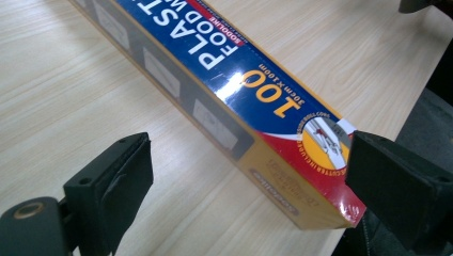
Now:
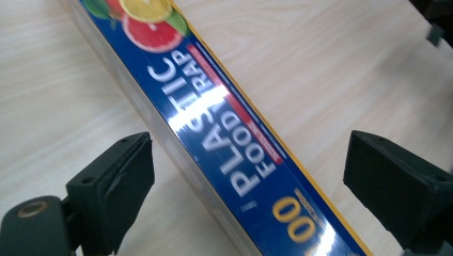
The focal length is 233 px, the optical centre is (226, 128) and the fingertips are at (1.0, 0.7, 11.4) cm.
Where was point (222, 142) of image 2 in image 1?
[188, 32]
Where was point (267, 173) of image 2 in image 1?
[231, 52]
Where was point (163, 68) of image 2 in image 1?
out of view
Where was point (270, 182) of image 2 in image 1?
[235, 59]
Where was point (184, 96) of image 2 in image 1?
[150, 2]
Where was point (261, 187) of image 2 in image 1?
[225, 60]
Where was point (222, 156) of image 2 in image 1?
[189, 42]
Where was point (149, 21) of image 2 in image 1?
out of view
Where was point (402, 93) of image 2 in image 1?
[367, 27]
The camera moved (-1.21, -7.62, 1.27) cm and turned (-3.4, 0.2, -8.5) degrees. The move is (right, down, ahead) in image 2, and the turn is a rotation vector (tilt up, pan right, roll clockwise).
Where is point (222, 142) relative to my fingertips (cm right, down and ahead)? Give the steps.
In image 1: (188, 32)
Lens distortion: small
With the camera's turn undone = (188, 32) rotated by (3.4, -0.2, 8.5) degrees = (202, 11)
Disparity in y = 11 - 142 = -131 px
Pixels from centre = 11 - 128 = -117 px
Depth = (focal length * move down - pixels from centre * move ahead) / disparity = (233 * (-7.62) - (-117) * 1.27) / (-131) = (-1775.46 - (-148.59)) / (-131) = -1626.87 / (-131) = 12.4 cm
Right of the camera = (x - centre x) * depth / focal length = (222 - 226) * 12.4 / 233 = -0.2 cm
Down from the camera = (y - centre y) * depth / focal length = (142 - 128) * 12.4 / 233 = 0.7 cm
From the fingertips = (right, down, depth) - fingertips = (-0.2, 0.7, 12.4) - (1.0, 0.7, 11.4) = (-1.2, 0.0, 1.0) cm
Between the fingers? maybe
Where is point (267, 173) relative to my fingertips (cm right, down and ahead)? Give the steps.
In image 1: (231, 52)
Lens distortion: small
With the camera's turn undone = (231, 52) rotated by (3.4, -0.2, 8.5) degrees = (243, 38)
Disparity in y = 38 - 173 = -135 px
Pixels from centre = 38 - 128 = -90 px
Depth = (focal length * move down - pixels from centre * move ahead) / disparity = (233 * (-7.62) - (-90) * 1.27) / (-135) = (-1775.46 - (-114.3)) / (-135) = -1661.16 / (-135) = 12.3 cm
Right of the camera = (x - centre x) * depth / focal length = (267 - 226) * 12.3 / 233 = 2.2 cm
Down from the camera = (y - centre y) * depth / focal length = (173 - 128) * 12.3 / 233 = 2.4 cm
From the fingertips = (right, down, depth) - fingertips = (2.2, 2.4, 12.3) - (1.0, 0.7, 11.4) = (1.2, 1.7, 0.9) cm
Between the fingers? no
